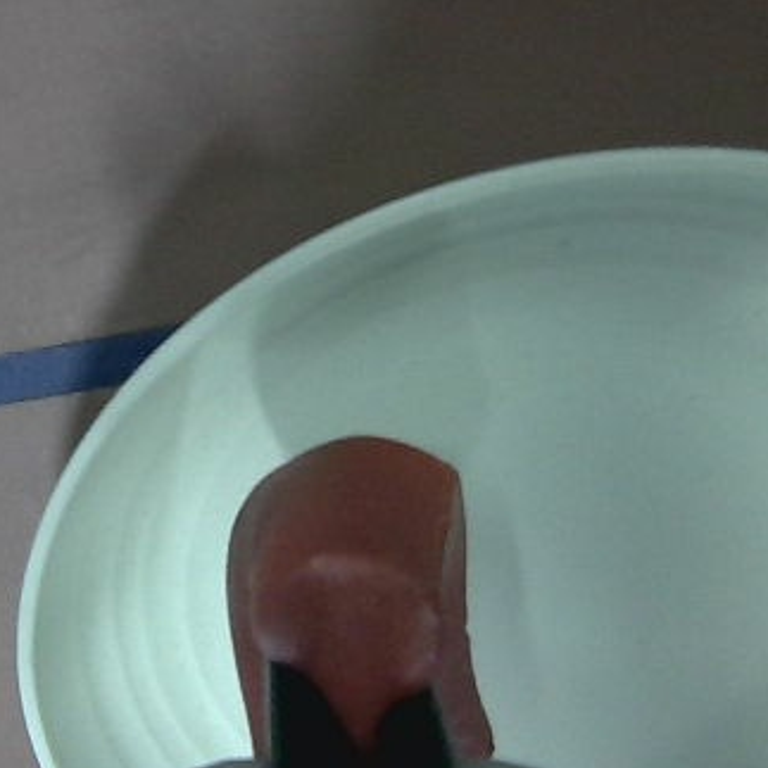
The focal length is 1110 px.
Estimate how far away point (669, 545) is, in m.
0.223
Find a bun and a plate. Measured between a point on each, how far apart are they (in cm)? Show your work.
Bun: at (355, 562), depth: about 14.4 cm
Plate: at (683, 441), depth: about 21.2 cm
Gap in the image plane: about 6.8 cm
Depth gap = 21.2 - 14.4 = 6.8 cm
Total distance = sqrt(gap in the image plane^2 + depth gap^2) = sqrt(6.8^2 + 6.8^2) = 9.6 cm
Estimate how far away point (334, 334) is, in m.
0.204
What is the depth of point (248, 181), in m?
0.198
